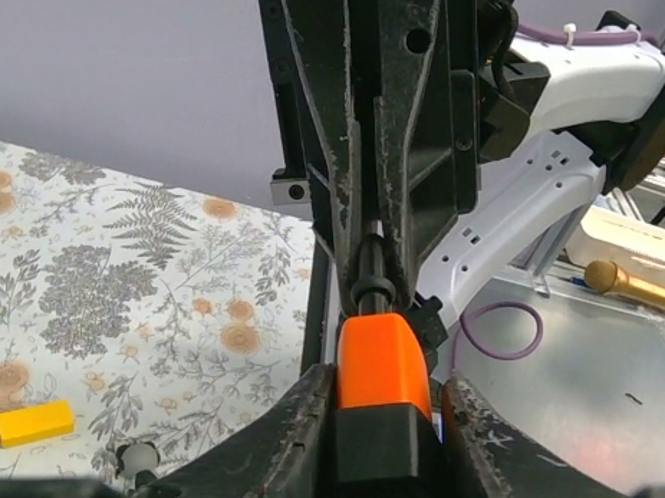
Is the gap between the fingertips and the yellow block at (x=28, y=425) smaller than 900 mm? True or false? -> true
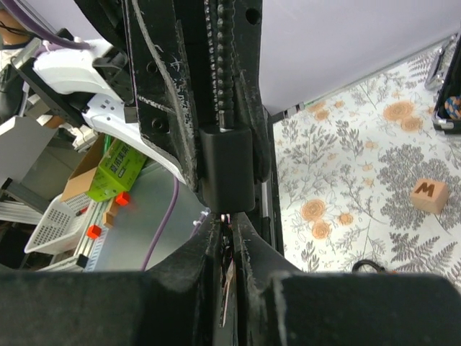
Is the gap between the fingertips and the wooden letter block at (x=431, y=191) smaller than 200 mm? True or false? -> false
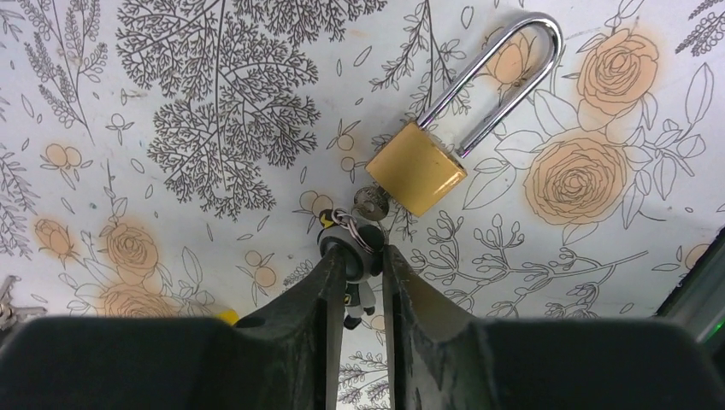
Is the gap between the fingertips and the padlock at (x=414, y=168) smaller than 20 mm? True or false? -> false
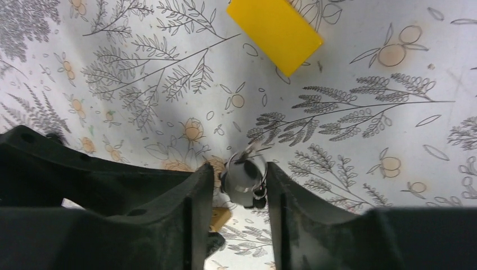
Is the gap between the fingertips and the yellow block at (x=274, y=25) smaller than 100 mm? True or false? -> true
